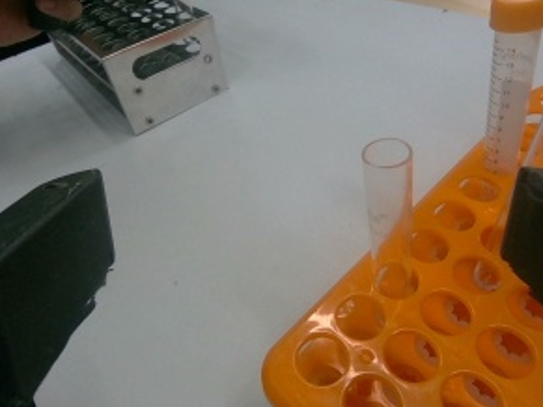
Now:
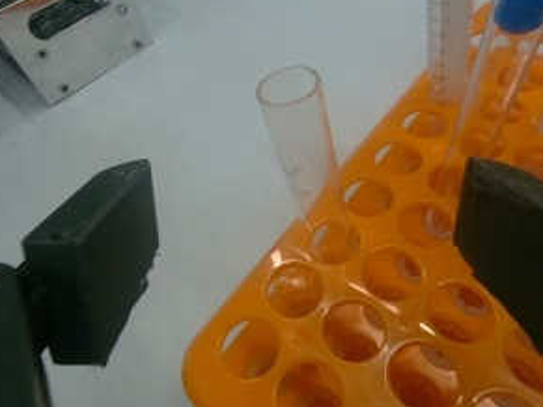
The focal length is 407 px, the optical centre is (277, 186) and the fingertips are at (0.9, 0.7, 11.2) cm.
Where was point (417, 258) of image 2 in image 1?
[468, 302]
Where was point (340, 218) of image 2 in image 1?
[402, 260]
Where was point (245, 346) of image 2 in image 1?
[310, 361]
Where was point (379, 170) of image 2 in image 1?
[437, 224]
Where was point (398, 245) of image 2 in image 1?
[452, 289]
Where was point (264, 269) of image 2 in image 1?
[336, 295]
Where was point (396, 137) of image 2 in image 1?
[452, 197]
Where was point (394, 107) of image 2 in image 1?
[452, 171]
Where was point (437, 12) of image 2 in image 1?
[498, 98]
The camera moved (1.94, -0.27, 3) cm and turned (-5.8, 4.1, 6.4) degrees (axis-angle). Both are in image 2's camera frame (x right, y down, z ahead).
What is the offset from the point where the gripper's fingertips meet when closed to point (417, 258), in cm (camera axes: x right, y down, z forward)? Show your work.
Same point in image 1: (468, 302)
Lens distortion: small
Corrected for the turn = (468, 302) rotated by (5.8, -4.1, -6.4) degrees = (439, 237)
Shift in x = 439 - 417 = 22 px
Pixels from centre = 439 - 277 = 162 px
Depth = (focal length × move right - pixels from centre × move ahead) / shift = (407 × 1.94 - 162 × 3) / 22 = (789.58 - 486) / 22 = 303.58 / 22 = 13.8 cm
Right of the camera = (x - centre x) × depth / focal length = (417 - 277) × 13.8 / 407 = 4.7 cm
Down from the camera = (y - centre y) × depth / focal length = (258 - 186) × 13.8 / 407 = 2.4 cm
Offset = (right, down, depth) - fingertips = (4.7, 2.4, 13.8) - (0.9, 0.7, 11.2) = (3.8, 1.7, 2.6) cm
Is that point where the fingertips would close? no
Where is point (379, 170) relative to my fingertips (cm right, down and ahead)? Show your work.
Same point in image 1: (437, 224)
Lens distortion: small
Corrected for the turn = (437, 224) rotated by (5.8, -4.1, -6.4) degrees = (405, 166)
Shift in x = 405 - 379 = 26 px
Pixels from centre = 405 - 277 = 128 px
Depth = (focal length × move right - pixels from centre × move ahead) / shift = (407 × 1.94 - 128 × 3) / 26 = (789.58 - 384) / 26 = 405.58 / 26 = 15.6 cm
Right of the camera = (x - centre x) × depth / focal length = (379 - 277) × 15.6 / 407 = 3.9 cm
Down from the camera = (y - centre y) × depth / focal length = (170 - 186) × 15.6 / 407 = -0.6 cm
Offset = (right, down, depth) - fingertips = (3.9, -0.6, 15.6) - (0.9, 0.7, 11.2) = (3.0, -1.3, 4.4) cm
Is that point where the fingertips would close? no
